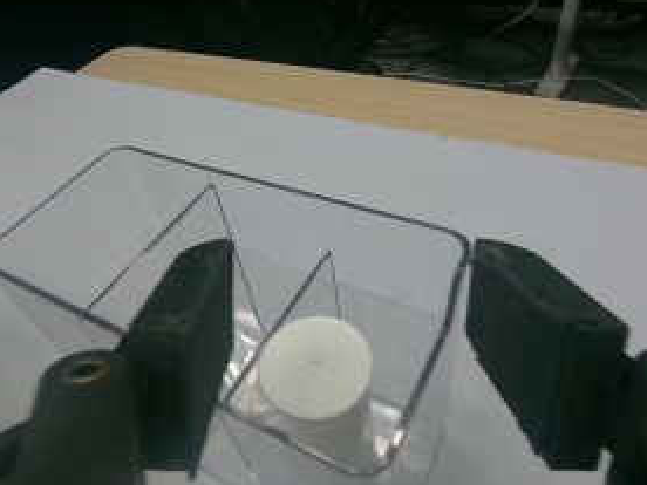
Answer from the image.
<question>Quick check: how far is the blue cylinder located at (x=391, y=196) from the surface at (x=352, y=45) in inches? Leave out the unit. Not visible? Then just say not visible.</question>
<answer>not visible</answer>
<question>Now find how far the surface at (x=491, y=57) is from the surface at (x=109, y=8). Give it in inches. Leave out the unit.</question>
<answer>44.4</answer>
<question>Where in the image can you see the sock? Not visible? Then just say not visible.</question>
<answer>not visible</answer>
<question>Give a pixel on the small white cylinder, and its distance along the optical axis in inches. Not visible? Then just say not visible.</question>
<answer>(x=319, y=378), 5.0 in</answer>
